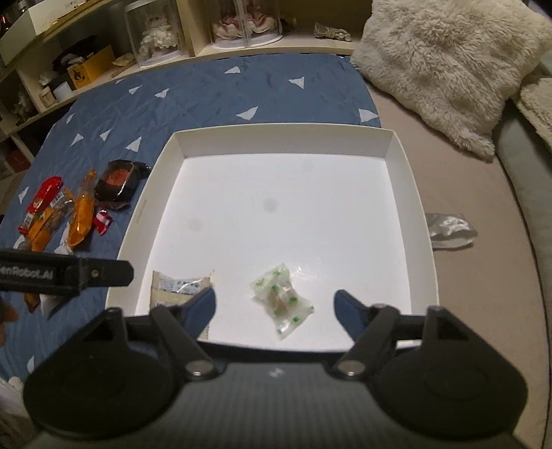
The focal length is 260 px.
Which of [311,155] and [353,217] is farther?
[311,155]

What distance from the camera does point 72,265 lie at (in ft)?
0.334

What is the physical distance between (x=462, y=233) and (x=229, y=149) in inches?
13.91

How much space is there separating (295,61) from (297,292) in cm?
49.4

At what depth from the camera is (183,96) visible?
17.62 inches

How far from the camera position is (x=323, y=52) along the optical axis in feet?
1.682

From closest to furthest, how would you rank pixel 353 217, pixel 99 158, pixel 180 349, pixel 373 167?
pixel 180 349 < pixel 353 217 < pixel 373 167 < pixel 99 158

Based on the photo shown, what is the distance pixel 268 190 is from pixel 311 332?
0.605 ft

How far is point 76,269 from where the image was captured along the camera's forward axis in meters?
0.104

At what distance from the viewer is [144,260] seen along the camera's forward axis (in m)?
0.285

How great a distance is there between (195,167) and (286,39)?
48.4cm

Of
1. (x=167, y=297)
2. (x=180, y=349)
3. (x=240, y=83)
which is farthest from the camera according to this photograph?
(x=240, y=83)

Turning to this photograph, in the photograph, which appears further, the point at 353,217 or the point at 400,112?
the point at 400,112

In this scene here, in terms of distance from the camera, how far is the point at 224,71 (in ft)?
1.571

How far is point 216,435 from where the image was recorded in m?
0.036

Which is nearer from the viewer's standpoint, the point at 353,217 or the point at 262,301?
the point at 262,301

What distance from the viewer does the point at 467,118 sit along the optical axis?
1.068 ft

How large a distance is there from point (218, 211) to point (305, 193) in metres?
0.113

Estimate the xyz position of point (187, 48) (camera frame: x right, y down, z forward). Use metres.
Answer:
(-0.231, -0.487, 0.512)

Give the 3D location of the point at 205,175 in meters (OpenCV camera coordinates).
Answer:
(-0.101, -0.084, 0.353)

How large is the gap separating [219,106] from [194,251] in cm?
28.5

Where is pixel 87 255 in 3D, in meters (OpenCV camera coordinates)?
(-0.276, 0.031, 0.303)

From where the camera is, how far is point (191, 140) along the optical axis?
0.349 m
